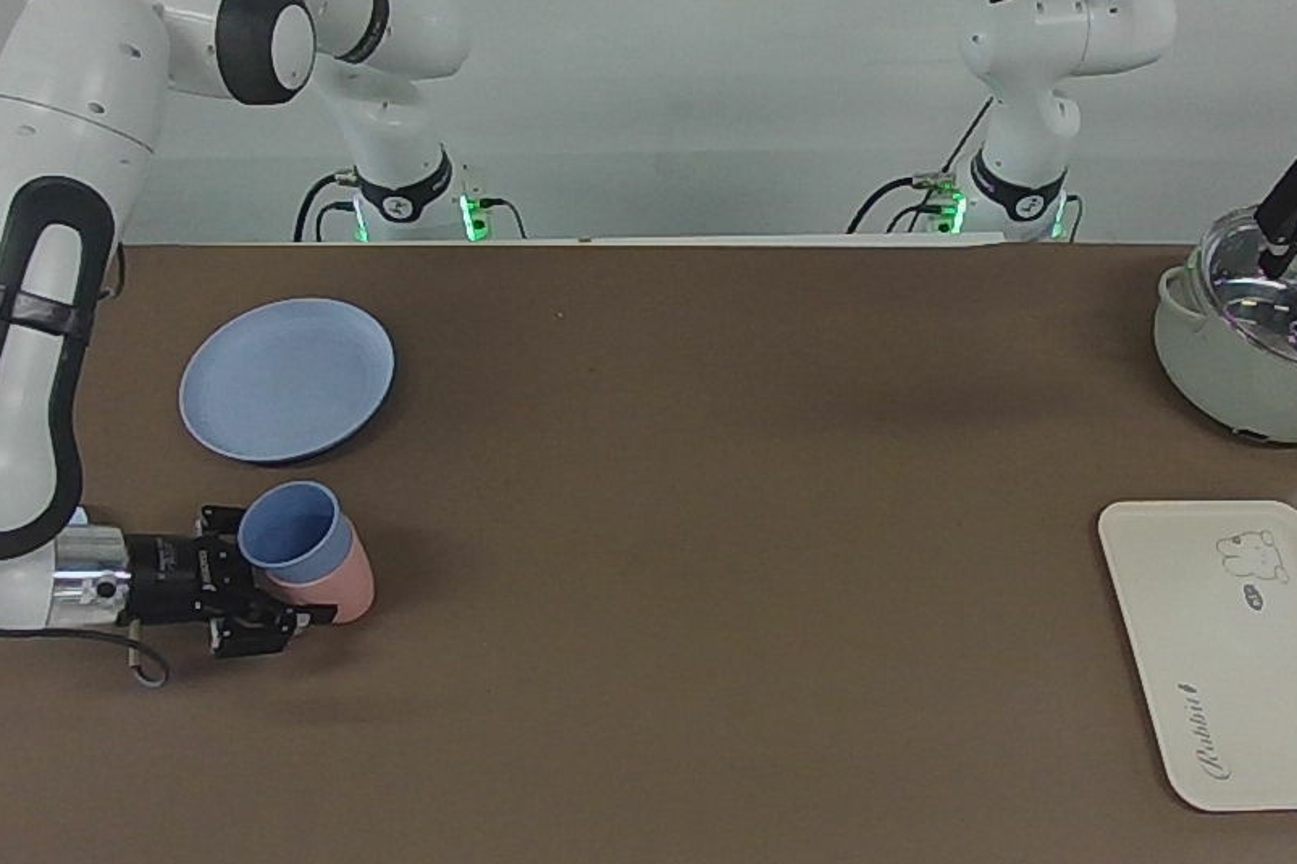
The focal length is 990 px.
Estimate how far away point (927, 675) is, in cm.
92.2
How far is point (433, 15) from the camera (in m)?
1.079
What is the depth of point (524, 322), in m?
1.171
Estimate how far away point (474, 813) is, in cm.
84.5
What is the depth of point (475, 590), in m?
0.966
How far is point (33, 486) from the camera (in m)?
0.644
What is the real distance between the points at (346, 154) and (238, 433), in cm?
40.0
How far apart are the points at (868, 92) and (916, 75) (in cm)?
9.0
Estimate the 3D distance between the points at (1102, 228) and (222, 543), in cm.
184.5
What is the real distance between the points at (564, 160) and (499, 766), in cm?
132.2
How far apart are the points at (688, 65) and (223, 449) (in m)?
1.073
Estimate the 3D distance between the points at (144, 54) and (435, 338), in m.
0.462
